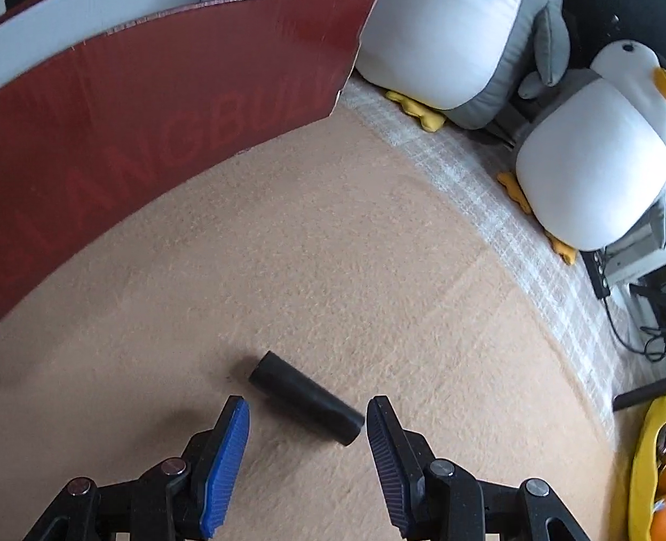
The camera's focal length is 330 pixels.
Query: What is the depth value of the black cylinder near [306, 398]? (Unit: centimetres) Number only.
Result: 11.8
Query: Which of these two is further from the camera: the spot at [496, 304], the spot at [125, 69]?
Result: spot at [496, 304]
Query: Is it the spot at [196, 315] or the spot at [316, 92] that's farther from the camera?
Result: spot at [316, 92]
